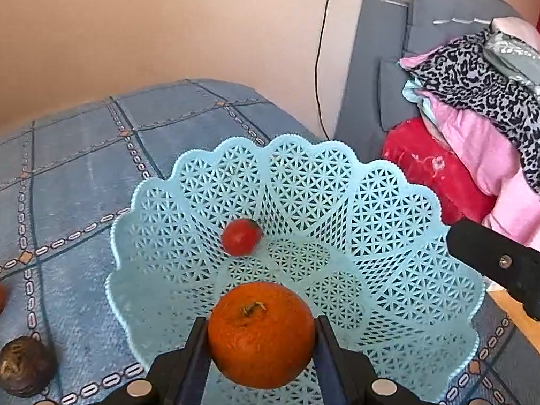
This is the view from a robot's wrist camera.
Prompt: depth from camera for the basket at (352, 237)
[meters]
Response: 0.244 m

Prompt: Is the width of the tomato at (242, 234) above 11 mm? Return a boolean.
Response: true

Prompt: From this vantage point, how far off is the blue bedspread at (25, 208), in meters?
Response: 0.252 m

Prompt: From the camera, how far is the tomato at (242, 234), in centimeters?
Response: 22.4 cm

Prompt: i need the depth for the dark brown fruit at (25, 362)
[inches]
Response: 5.8 in

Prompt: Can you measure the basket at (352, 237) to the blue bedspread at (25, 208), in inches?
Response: 11.6 in

